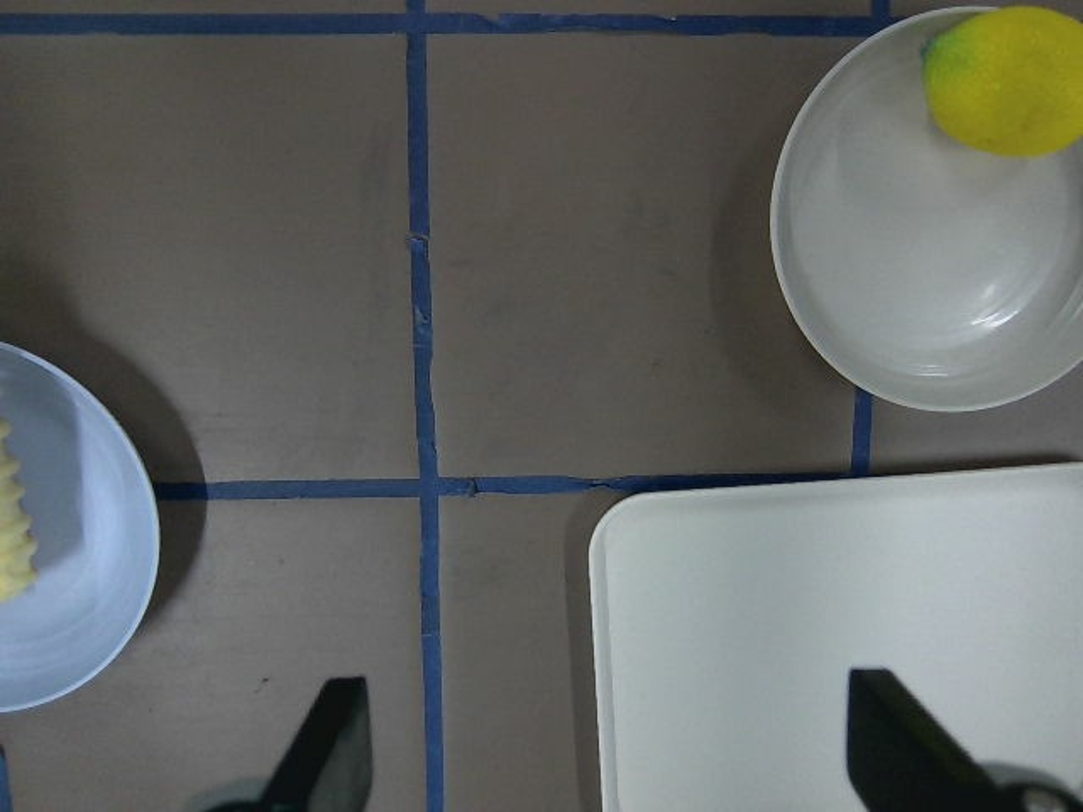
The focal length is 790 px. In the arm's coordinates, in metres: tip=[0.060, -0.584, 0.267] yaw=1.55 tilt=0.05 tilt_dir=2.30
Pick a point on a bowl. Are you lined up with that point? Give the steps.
Bowl: pixel (912, 256)
Going straight down, the gripper lands at: (550, 473)
Gap right in the image ≈ 0.195 m
Gap up in the image ≈ 0.113 m
Image right, in the arm's axes = (cos(yaw), sin(yaw)) = (cos(1.55), sin(1.55)) = (0.021, 1.000)
Image up, in the arm's axes = (-sin(yaw), cos(yaw)) = (-1.000, 0.021)
Move = gap right × image right + gap up × image up = 0.195 × (0.021, 1.000) + 0.113 × (-1.000, 0.021) = (-0.109, 0.197) m
Goal = tip + move = (0.060, -0.584) + (-0.109, 0.197) = (-0.049, -0.387) m
Length of the move = √((-0.109)² + 0.197²) = 0.225 m
Lined up (within 0.02 m)? 0.225 ≥ 0.02, so no
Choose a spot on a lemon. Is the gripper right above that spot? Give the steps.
Lemon: pixel (1012, 76)
Going straight down, the gripper lands at: (550, 473)
Gap right in the image ≈ 0.209 m
Gap up in the image ≈ 0.186 m
Image right, in the arm's axes = (cos(yaw), sin(yaw)) = (cos(1.55), sin(1.55)) = (0.021, 1.000)
Image up, in the arm's axes = (-sin(yaw), cos(yaw)) = (-1.000, 0.021)
Move = gap right × image right + gap up × image up = 0.209 × (0.021, 1.000) + 0.186 × (-1.000, 0.021) = (-0.182, 0.213) m
Goal = tip + move = (0.060, -0.584) + (-0.182, 0.213) = (-0.122, -0.371) m
Length of the move = √((-0.182)² + 0.213²) = 0.280 m
Lined up (within 0.02 m)? 0.280 ≥ 0.02, so no
